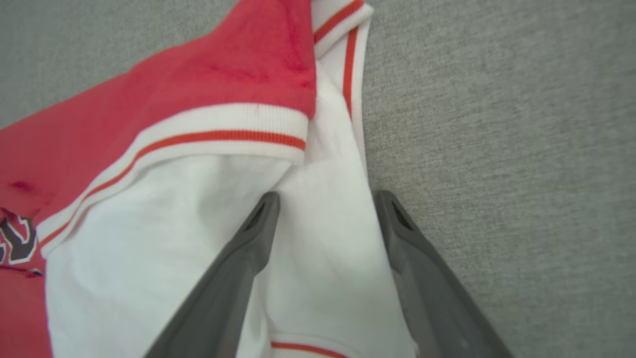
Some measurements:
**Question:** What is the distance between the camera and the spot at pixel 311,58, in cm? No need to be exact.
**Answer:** 9

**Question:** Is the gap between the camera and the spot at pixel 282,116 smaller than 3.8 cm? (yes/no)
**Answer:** No.

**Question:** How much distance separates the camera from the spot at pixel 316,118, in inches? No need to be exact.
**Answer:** 4

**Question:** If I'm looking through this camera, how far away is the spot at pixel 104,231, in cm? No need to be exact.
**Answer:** 12

